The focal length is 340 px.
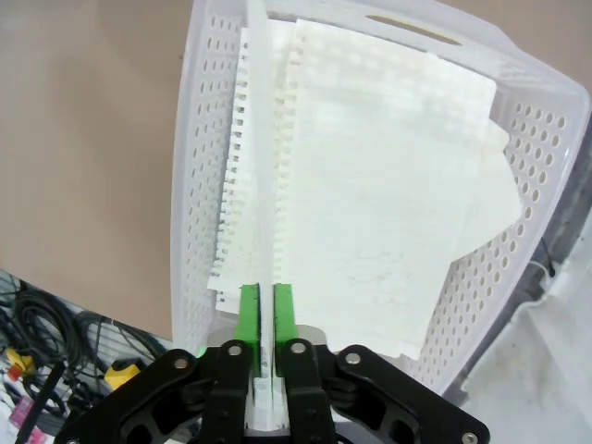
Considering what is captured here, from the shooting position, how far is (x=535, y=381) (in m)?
0.98

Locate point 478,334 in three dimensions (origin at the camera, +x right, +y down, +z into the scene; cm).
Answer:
(12.6, 7.2, 20.1)

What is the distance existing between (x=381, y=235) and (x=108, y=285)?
269 millimetres

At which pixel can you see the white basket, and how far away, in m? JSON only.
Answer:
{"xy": [196, 139], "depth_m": 0.170}

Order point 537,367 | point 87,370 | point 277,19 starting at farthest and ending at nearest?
point 537,367
point 87,370
point 277,19

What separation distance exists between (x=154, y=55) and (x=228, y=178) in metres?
0.11

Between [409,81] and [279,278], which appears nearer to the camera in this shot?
[409,81]

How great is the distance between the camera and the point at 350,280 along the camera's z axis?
25.9cm

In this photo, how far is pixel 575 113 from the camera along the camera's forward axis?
13.0 centimetres

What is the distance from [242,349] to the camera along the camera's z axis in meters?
0.10

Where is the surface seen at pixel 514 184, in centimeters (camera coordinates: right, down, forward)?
(14.3, -3.0, 18.7)

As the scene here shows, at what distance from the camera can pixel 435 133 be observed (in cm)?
20.3

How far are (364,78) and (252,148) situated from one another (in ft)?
0.29

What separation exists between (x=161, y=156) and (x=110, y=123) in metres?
0.05

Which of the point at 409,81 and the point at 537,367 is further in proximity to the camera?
the point at 537,367

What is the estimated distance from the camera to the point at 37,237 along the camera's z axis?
0.29 metres

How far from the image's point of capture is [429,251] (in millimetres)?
240

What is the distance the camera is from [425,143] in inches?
8.13
